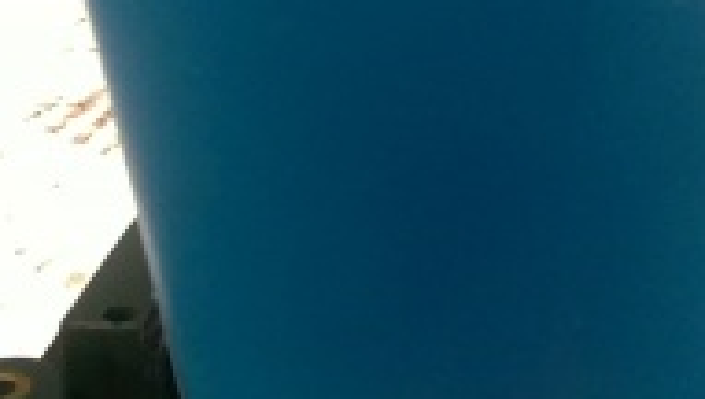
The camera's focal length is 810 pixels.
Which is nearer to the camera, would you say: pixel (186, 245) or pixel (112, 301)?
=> Pixel (186, 245).
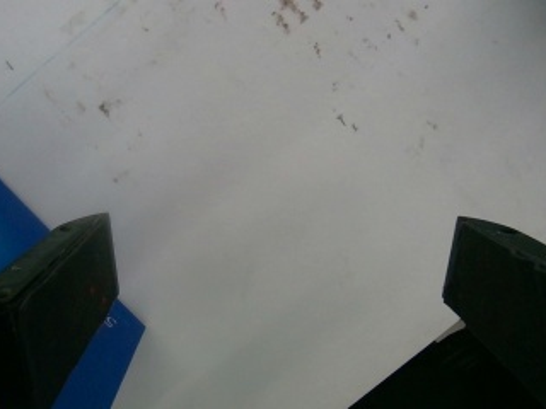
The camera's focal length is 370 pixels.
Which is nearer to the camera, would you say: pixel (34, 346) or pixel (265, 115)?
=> Pixel (34, 346).
